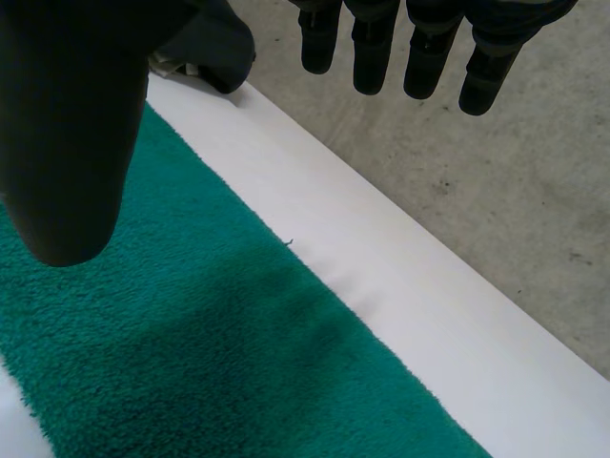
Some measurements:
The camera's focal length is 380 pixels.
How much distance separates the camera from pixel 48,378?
about 14.0 cm

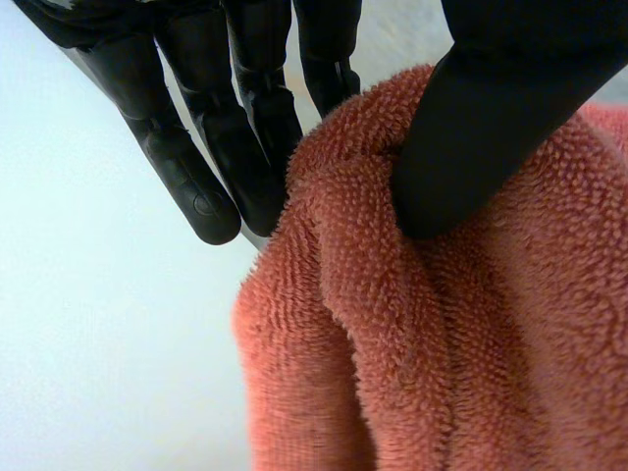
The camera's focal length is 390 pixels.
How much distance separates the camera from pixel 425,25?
about 49.2 cm

